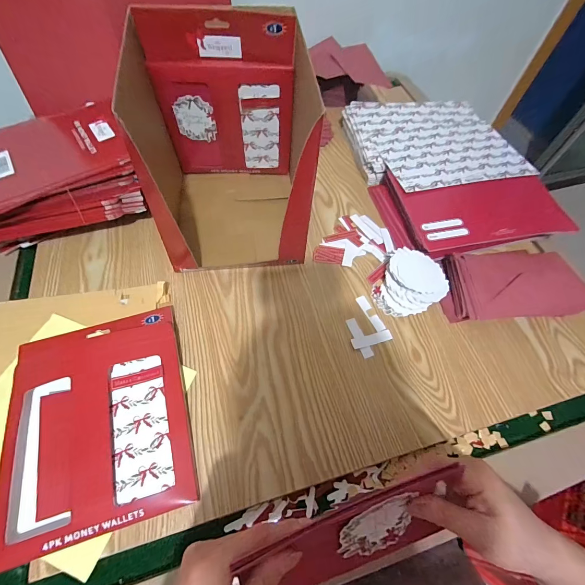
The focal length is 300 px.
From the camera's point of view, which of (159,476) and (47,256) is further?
(47,256)

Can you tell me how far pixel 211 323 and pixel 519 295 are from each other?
0.428 m

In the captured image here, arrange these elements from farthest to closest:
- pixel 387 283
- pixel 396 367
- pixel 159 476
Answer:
pixel 387 283 → pixel 396 367 → pixel 159 476

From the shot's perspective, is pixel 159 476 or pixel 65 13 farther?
pixel 65 13

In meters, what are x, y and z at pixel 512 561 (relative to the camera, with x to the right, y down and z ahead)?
(0.154, 0.189, 0.211)

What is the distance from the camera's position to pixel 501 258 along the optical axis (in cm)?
44.1

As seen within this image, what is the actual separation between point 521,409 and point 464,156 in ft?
1.353

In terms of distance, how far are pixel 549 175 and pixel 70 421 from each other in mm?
1900

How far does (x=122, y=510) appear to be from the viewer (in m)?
0.295

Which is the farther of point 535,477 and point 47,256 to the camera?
point 535,477

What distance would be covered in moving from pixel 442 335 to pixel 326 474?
0.782 feet

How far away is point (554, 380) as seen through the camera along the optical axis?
1.287 ft

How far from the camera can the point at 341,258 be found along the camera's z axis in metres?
0.474

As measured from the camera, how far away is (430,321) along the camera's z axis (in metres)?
0.430

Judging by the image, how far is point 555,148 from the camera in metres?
1.340

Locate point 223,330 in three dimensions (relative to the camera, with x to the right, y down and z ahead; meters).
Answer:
(-0.095, 0.052, 0.413)

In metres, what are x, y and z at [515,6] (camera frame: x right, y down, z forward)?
(0.615, -0.790, 0.829)

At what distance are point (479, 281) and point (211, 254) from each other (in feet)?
1.278

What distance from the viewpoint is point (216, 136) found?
18.58 inches

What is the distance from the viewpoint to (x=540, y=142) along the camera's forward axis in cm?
152.7

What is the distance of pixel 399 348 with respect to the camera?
40.8cm

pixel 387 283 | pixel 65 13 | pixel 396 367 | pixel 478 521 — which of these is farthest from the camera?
pixel 65 13

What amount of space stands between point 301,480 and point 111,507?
19.0 cm
